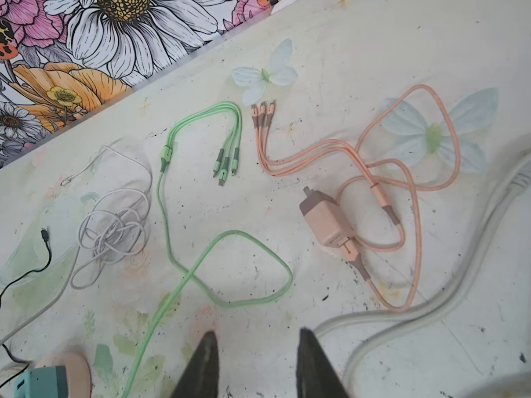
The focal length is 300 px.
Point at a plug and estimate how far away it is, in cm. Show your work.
Position in the image: (322, 212)
Edge pixels: (309, 225), (339, 206)
Span in pixels = sqrt((339 - 309)**2 + (225 - 206)**2) = 36 px
True span ~ 3.5 cm
Depth = focal length * true span / span in pixels = 300 * 3.5 / 36 = 29.2 cm
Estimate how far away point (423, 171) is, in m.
0.295
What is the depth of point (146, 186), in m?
0.476
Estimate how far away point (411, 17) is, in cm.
36.5
